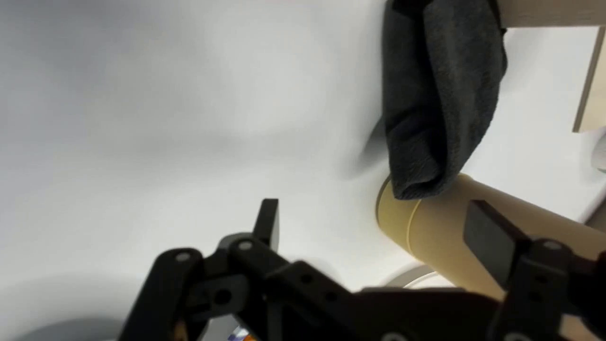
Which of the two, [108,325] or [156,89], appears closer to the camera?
[156,89]

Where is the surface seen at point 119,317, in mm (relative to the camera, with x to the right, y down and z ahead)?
(-143, 112, 266)

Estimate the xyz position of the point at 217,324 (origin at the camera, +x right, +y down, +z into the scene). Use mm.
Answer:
(-77, 134, 304)

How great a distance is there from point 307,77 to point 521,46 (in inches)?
10.38

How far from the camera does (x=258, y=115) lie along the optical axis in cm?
26.2

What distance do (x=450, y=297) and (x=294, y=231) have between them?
230 mm

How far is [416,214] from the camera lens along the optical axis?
0.309 metres

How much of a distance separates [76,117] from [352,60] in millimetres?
200

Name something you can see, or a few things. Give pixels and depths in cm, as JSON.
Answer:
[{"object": "bottle", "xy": [441, 228], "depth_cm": 28.8}, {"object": "towel", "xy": [445, 104], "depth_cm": 27.3}]

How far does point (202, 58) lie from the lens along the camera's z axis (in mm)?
229

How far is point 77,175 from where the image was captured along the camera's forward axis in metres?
0.220

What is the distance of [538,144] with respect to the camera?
457mm

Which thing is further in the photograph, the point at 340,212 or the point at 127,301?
the point at 340,212

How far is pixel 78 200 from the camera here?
0.225m

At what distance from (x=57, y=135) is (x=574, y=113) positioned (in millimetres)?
584

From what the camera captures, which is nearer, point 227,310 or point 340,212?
point 227,310

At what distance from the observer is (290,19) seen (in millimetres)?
248

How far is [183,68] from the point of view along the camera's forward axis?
0.743 ft
